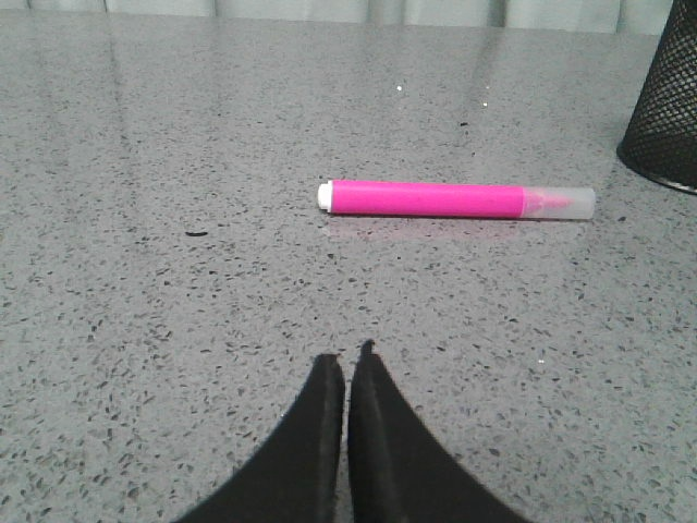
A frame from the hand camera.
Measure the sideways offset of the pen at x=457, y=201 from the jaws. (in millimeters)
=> From here, 54 mm to the right.
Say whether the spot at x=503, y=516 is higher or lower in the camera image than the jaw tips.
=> The spot at x=503, y=516 is lower in the camera image.
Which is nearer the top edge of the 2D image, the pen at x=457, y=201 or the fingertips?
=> The pen at x=457, y=201 is nearer the top of the 2D image than the fingertips.
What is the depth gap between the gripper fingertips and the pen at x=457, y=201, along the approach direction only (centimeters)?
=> 14.5 cm from the fingertips.
